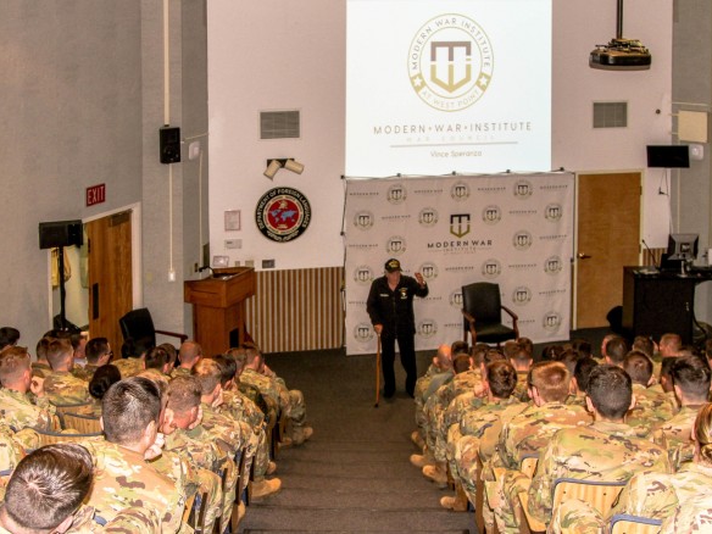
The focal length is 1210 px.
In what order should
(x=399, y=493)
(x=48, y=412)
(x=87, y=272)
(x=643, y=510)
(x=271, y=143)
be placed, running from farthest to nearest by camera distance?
(x=271, y=143)
(x=87, y=272)
(x=399, y=493)
(x=48, y=412)
(x=643, y=510)

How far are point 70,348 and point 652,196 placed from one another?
8.46 meters

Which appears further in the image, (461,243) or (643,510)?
(461,243)

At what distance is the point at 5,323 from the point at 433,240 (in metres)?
5.40

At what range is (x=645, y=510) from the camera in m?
4.39

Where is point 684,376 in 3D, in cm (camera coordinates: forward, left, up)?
(623, -169, -56)

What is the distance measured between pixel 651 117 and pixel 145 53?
19.4ft

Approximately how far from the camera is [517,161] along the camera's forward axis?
44.5ft

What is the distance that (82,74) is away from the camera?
10597mm

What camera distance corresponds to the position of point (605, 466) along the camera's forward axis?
17.4 feet

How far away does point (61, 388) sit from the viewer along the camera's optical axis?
24.6 ft

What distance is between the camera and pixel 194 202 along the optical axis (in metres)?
12.7

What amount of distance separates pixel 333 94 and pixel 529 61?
7.24 feet

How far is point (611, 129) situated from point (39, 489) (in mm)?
11567

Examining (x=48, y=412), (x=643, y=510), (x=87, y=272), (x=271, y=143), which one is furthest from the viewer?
(x=271, y=143)

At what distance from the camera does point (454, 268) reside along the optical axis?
13458 millimetres

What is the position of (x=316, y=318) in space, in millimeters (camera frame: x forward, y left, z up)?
(13631, 444, -581)

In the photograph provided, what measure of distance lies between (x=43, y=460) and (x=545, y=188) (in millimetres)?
10687

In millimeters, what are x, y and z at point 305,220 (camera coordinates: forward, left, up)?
(13413, 558, 518)

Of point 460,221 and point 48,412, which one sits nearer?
point 48,412

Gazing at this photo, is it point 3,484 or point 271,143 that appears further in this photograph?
point 271,143

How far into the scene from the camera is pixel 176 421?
608cm

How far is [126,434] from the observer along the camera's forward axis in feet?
14.9
